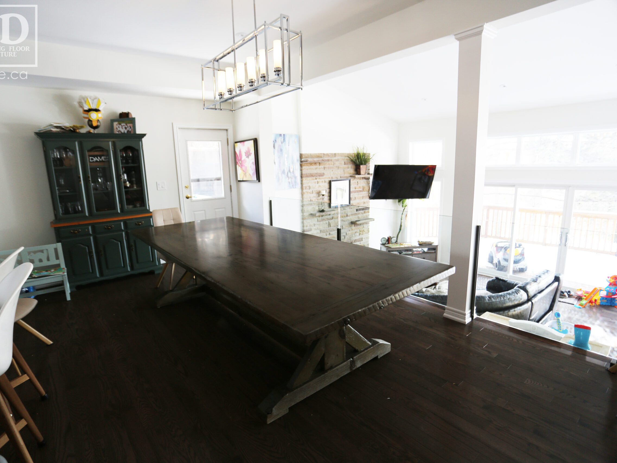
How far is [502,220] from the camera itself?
254 inches

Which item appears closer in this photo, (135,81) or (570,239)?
(570,239)

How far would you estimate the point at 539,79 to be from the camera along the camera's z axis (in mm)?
4575

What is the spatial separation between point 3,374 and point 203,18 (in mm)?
2851

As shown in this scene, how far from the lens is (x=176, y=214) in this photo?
13.7 ft

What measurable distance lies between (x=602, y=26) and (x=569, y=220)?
11.2 ft

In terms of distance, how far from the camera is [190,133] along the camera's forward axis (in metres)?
4.85

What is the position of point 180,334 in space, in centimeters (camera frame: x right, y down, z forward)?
(-105, 84, 269)

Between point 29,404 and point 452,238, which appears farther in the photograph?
point 452,238

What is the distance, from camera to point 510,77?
458 cm

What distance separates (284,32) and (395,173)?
3.10 meters

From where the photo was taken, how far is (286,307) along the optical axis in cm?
152

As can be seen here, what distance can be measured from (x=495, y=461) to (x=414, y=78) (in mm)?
4955

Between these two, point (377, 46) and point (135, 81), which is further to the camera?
point (135, 81)

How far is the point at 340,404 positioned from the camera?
1885mm

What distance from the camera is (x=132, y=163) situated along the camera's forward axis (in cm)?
413

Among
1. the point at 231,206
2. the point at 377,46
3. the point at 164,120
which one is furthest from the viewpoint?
the point at 231,206

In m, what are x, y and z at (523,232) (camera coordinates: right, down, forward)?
(2.39, 0.01, 3.74)

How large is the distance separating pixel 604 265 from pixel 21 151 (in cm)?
709

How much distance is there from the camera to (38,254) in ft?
11.6

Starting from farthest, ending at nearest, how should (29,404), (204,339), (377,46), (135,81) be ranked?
(135,81)
(377,46)
(204,339)
(29,404)

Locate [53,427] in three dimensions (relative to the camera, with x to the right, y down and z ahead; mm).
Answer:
(-1356, 1042, 1747)

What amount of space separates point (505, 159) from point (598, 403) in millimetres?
5425
